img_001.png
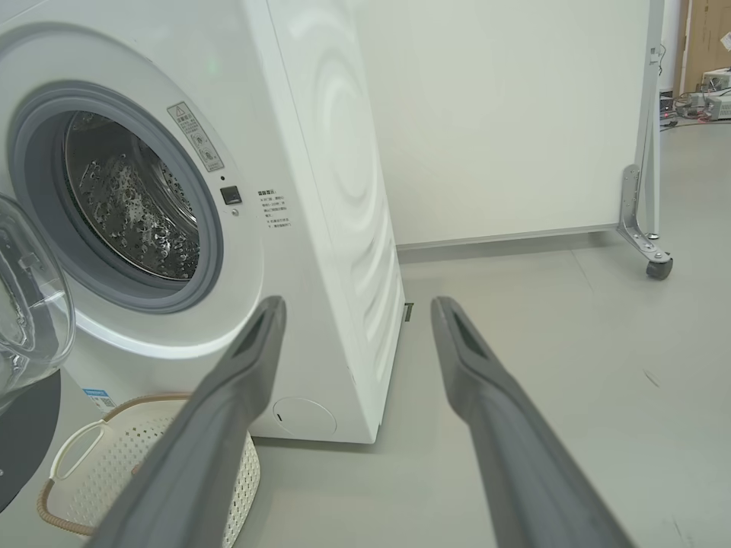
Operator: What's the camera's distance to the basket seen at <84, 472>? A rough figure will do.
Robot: Estimated at 549 mm.
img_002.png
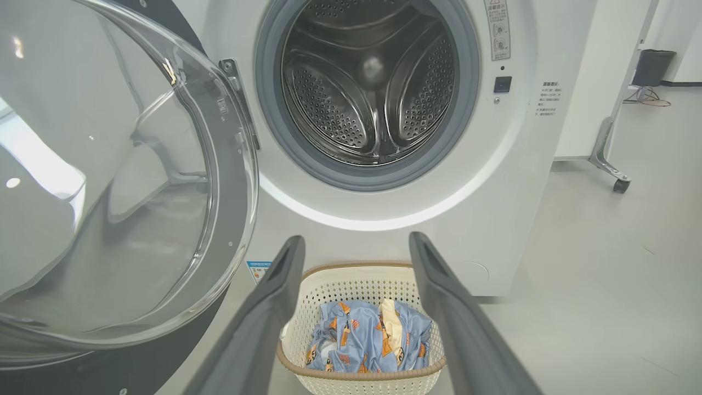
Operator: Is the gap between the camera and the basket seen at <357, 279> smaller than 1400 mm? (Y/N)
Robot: Y
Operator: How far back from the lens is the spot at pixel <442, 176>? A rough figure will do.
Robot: I'd estimate 472 mm.
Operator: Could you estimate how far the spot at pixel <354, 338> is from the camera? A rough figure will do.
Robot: Somewhere near 480 mm.
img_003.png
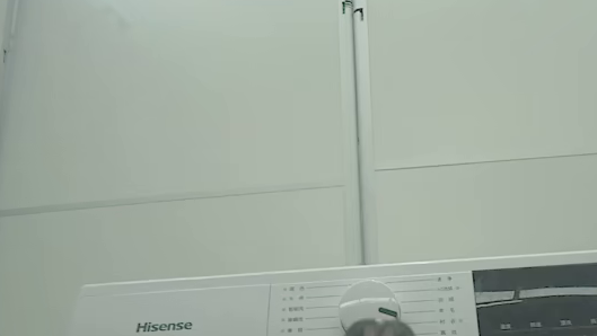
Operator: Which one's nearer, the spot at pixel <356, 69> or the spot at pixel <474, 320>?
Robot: The spot at pixel <474, 320> is nearer the lens.
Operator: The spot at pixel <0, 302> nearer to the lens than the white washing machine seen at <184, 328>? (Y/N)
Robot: N
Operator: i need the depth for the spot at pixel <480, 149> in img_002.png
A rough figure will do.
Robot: It's 437 mm away.
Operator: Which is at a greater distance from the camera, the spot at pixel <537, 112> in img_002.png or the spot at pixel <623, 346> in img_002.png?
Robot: The spot at pixel <623, 346> in img_002.png, I'd say.
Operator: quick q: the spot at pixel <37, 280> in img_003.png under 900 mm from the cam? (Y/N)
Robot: N
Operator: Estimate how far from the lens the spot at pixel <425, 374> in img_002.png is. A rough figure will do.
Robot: Maybe 364 mm.
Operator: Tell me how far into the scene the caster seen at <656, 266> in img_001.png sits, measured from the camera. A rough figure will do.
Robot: Roughly 849 mm.
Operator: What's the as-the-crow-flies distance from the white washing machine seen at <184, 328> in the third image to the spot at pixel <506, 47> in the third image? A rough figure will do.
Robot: Roughly 984 mm.
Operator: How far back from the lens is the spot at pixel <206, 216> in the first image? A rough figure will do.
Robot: 449 mm, roughly.
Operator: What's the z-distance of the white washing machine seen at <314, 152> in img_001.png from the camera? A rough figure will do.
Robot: The depth is 439 mm.
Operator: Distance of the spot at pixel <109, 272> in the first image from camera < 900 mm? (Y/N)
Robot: Y
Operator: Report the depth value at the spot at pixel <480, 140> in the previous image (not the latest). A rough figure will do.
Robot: Looks like 431 mm.
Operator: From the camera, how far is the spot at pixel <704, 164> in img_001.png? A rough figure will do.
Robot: 1364 mm.
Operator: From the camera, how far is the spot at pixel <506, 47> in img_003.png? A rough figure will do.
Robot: The depth is 1213 mm.
